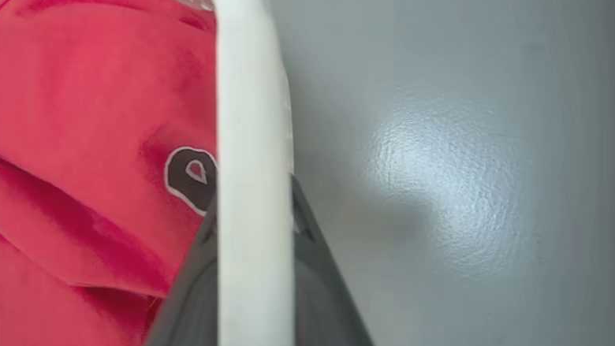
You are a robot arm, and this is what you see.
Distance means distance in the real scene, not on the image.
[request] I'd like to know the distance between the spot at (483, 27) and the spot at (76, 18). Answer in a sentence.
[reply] The spot at (483, 27) and the spot at (76, 18) are 19 cm apart.
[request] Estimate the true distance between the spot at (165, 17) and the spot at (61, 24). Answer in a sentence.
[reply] Measured point to point, the spot at (165, 17) and the spot at (61, 24) are 4 cm apart.
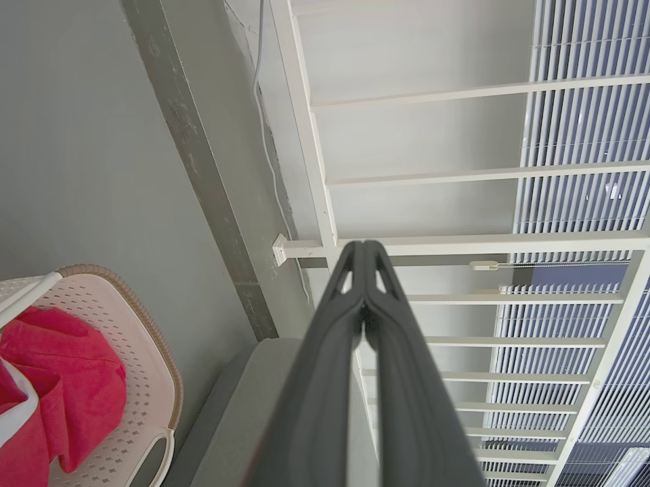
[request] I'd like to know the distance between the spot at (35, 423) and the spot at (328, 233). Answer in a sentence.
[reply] The spot at (35, 423) and the spot at (328, 233) are 67 cm apart.
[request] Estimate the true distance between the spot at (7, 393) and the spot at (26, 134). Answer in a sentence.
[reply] Measured point to point, the spot at (7, 393) and the spot at (26, 134) are 32 cm apart.
